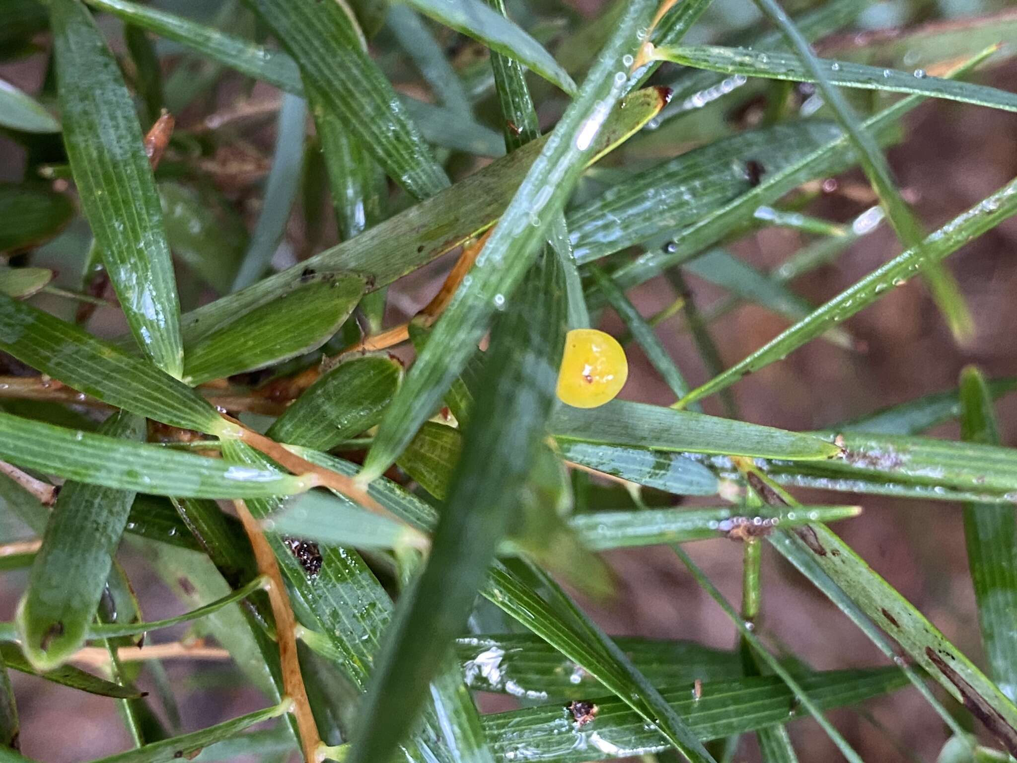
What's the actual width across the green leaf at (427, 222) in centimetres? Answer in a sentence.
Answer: To grasp the green leaf at (427, 222), the gripper must open about 0.6 cm.
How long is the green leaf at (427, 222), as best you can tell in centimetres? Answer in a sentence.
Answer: The estimate for the length of the green leaf at (427, 222) is 5.5 cm.
